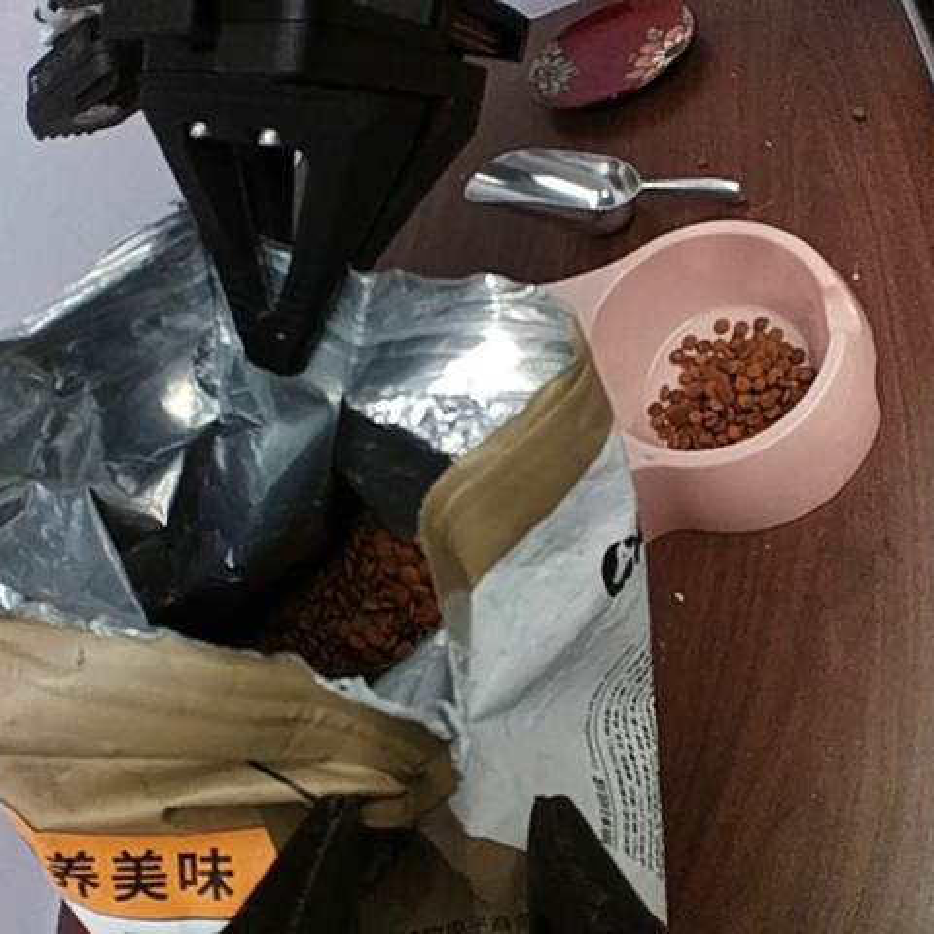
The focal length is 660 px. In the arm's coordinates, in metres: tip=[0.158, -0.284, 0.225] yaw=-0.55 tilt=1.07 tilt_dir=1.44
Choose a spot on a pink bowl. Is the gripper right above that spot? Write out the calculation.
Pink bowl: pixel (738, 271)
Spot straight below the gripper: (444, 826)
Error right in the picture ≈ 0.059 m
Error up in the picture ≈ 0.248 m
Picture right, in the arm's axes = (cos(yaw), sin(yaw)) = (cos(-0.55), sin(-0.55)) = (0.853, -0.523)
Picture up, in the arm's axes = (-sin(yaw), cos(yaw)) = (0.523, 0.853)
Move = error right × picture right + error up × picture up = 0.059 × (0.853, -0.523) + 0.248 × (0.523, 0.853) = (0.180, 0.181) m
Goal = tip + move = (0.158, -0.284) + (0.180, 0.181) = (0.338, -0.103) m
Distance to move = √(0.180² + 0.181²) = 0.255 m
Lined up (within 0.02 m)? 0.255 ≥ 0.02, so no
